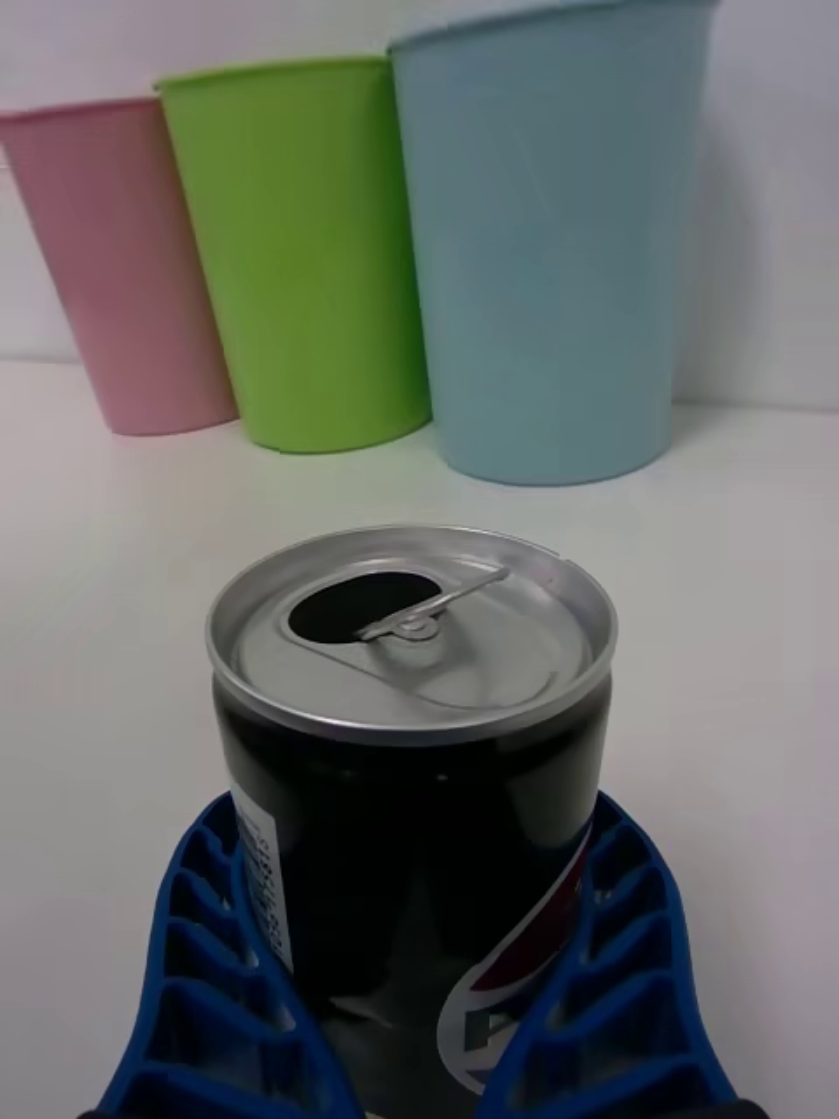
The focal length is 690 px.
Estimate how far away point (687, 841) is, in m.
0.195
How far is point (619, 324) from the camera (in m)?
0.352
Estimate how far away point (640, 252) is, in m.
0.337
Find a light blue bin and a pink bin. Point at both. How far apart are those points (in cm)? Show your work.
Light blue bin: at (549, 193), depth ≈ 31.7 cm
Pink bin: at (109, 207), depth ≈ 45.6 cm
Gap across the image ≈ 27.5 cm
Depth gap = 45.6 − 31.7 = 13.9 cm
Total distance = √(gap across the image² + depth gap²) = √(27.5² + 13.9²) = 30.8 cm
